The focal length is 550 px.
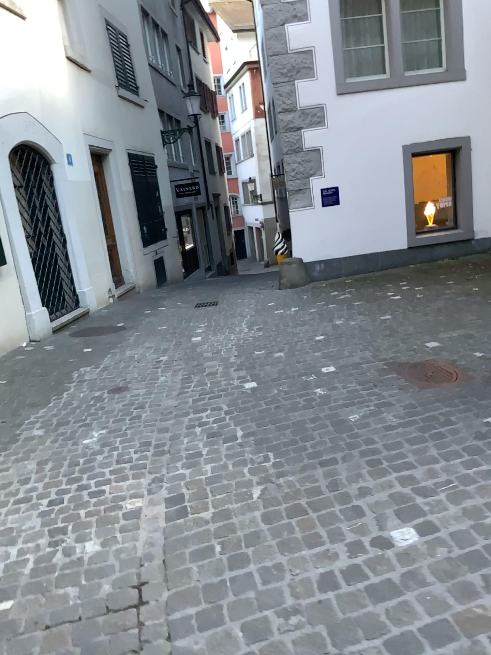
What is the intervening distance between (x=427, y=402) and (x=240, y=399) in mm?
1240

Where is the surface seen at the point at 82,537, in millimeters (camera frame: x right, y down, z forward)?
(-701, 935, 2355)

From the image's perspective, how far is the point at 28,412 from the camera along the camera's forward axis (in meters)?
4.07

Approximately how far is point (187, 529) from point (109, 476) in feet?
2.44

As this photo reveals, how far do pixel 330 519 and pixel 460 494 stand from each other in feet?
1.75

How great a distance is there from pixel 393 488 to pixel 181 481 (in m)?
1.04

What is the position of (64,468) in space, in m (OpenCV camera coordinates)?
(-1.01, 0.83, 3.05)

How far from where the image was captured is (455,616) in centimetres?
161

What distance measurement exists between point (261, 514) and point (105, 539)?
0.67 m

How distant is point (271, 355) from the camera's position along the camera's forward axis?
15.3 ft

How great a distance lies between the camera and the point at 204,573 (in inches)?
79.4

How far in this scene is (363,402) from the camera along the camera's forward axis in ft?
10.9

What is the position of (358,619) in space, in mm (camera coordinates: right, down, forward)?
(346, 910, 1664)

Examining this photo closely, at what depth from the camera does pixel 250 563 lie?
2023mm

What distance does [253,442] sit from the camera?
9.97ft

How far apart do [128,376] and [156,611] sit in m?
2.97

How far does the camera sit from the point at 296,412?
3346 mm

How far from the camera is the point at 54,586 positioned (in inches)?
81.0
